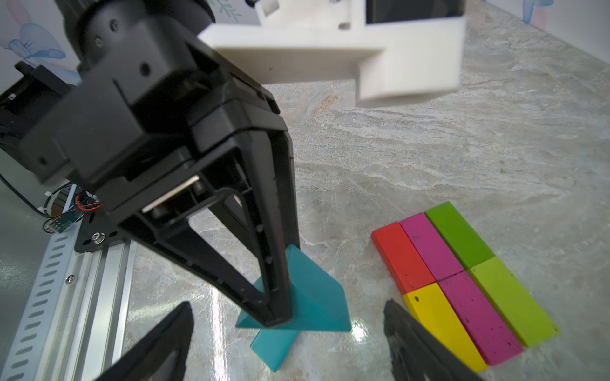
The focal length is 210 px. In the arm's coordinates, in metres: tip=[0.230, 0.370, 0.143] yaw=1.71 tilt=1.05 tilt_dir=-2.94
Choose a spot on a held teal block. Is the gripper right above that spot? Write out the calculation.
Held teal block: pixel (316, 296)
Where the gripper would land: (293, 312)
Gap right in the picture: about 0.011 m
Gap up in the picture: about 0.007 m
Picture right, in the arm's axes = (cos(yaw), sin(yaw)) = (cos(1.71), sin(1.71)) = (-0.139, 0.990)
Picture up, in the arm's axes = (-sin(yaw), cos(yaw)) = (-0.990, -0.139)
Move = gap right * picture right + gap up * picture up = 0.011 * (-0.139, 0.990) + 0.007 * (-0.990, -0.139) = (-0.008, 0.010) m
Goal = tip + move = (0.230, 0.370) + (-0.008, 0.010) = (0.222, 0.380) m
Length of the move = sqrt((-0.008)^2 + 0.010^2) = 0.013 m
Lined up (within 0.02 m)? 0.013 < 0.02, so yes
